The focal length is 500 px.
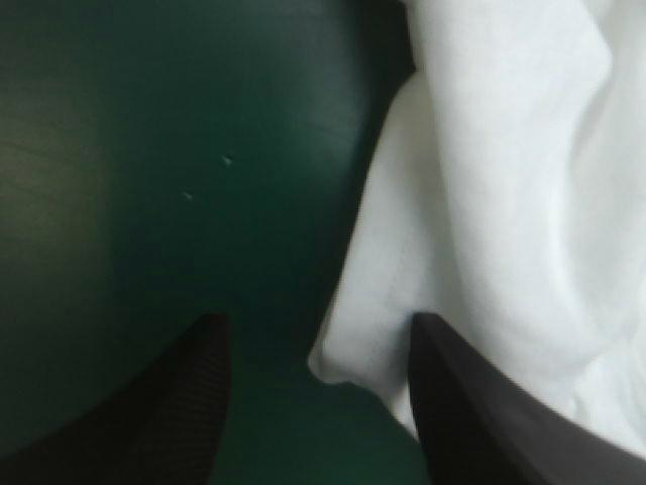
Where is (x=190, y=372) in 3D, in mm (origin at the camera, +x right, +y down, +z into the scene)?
(-23, 27, 89)

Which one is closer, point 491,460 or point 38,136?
point 491,460

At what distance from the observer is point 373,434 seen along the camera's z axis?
0.511 ft

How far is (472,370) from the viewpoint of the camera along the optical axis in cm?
8.9

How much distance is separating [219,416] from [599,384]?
10.3 centimetres

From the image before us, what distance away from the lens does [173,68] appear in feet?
0.39

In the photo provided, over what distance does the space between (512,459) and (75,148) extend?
0.11 meters

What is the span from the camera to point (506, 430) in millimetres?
71

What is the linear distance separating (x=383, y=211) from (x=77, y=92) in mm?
79

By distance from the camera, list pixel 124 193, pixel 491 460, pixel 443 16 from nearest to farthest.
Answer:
1. pixel 491 460
2. pixel 443 16
3. pixel 124 193

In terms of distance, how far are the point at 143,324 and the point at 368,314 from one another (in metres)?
0.06

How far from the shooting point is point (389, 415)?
15.4 cm

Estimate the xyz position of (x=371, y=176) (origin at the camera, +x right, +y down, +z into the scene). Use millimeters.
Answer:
(13, -10, 125)

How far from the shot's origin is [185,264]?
5.28 inches

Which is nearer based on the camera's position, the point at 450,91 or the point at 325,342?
the point at 450,91

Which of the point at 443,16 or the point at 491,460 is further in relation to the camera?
the point at 443,16

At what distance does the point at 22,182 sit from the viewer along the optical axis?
124mm

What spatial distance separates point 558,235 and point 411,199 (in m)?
0.04

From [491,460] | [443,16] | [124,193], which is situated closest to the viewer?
[491,460]

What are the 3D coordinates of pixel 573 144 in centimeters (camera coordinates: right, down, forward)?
(5.9, -1.7, 11.7)

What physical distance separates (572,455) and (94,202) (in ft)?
0.38

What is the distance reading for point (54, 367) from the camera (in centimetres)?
13.8

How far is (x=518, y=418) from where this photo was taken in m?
0.07
